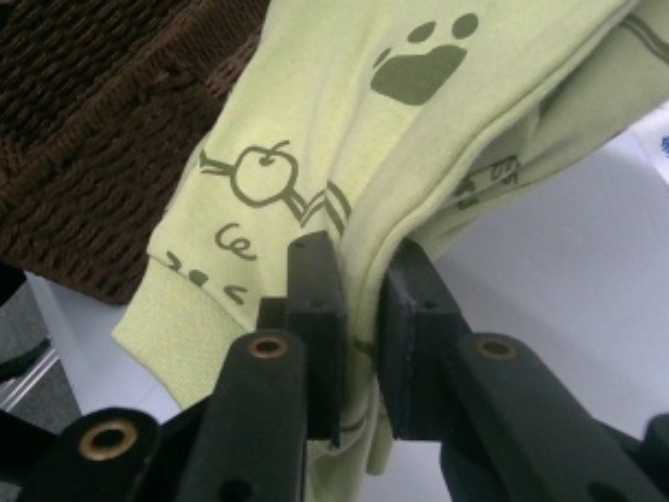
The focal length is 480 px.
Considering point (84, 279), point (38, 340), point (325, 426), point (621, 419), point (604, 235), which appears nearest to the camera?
point (325, 426)

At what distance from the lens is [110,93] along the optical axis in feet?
0.766

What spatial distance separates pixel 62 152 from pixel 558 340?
25.6 centimetres

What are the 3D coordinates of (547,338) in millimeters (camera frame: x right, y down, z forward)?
(96, 40, 222)

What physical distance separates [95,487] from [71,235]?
0.257m

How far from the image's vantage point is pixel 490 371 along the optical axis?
0.065 meters

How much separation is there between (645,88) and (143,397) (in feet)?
0.955

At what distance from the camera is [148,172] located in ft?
0.913

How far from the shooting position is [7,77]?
1.357 ft

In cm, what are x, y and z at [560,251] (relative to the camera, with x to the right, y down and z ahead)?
(10.9, 0.0, 23.6)

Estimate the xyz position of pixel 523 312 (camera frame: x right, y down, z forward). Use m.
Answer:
(0.089, 0.029, 0.230)

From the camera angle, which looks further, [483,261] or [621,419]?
[483,261]

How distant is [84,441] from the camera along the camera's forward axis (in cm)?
5.4

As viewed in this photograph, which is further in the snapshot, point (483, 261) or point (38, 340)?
point (38, 340)

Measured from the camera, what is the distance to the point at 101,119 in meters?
0.238

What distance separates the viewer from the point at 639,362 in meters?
0.205

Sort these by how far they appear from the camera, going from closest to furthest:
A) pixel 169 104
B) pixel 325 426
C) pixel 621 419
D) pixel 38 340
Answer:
pixel 325 426, pixel 621 419, pixel 169 104, pixel 38 340

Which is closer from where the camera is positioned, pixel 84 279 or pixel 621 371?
pixel 621 371

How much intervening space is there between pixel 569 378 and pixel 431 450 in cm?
6.8

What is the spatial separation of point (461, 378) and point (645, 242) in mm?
201

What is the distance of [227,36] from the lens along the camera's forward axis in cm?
25.4

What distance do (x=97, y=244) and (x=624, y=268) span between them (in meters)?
0.283

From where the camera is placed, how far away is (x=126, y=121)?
248mm
